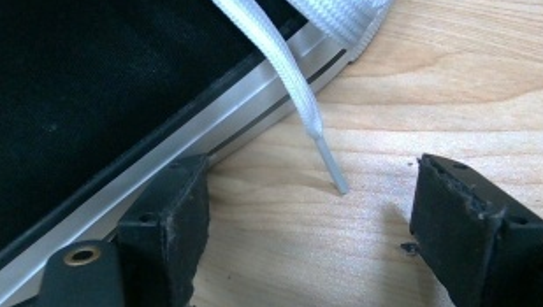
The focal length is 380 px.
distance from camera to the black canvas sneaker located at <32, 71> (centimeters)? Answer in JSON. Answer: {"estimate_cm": 7.1}
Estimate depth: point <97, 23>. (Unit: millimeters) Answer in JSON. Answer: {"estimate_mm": 75}
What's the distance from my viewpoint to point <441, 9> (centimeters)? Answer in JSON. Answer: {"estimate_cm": 15.6}
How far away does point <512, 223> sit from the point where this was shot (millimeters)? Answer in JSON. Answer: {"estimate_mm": 63}
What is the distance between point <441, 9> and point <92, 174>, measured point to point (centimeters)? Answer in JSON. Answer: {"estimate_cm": 14.5}
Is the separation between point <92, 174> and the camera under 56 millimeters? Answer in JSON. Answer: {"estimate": false}
